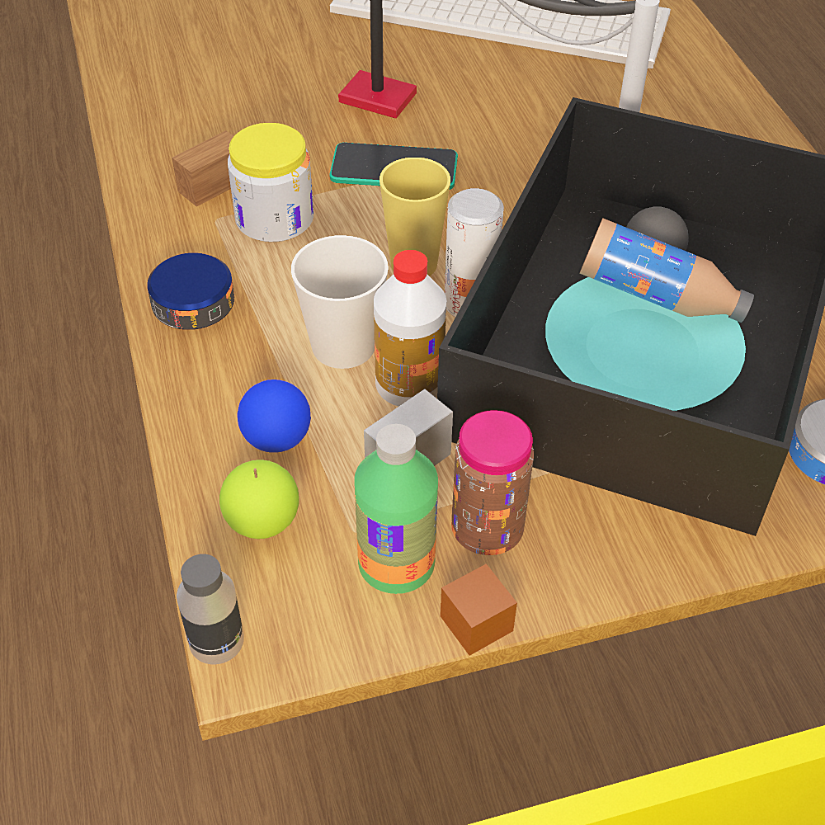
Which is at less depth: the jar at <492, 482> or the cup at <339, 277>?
The jar
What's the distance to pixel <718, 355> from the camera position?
Approx. 117.6 centimeters
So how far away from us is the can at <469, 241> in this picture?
Approx. 114.0 centimeters
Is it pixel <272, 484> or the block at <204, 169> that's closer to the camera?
Pixel <272, 484>
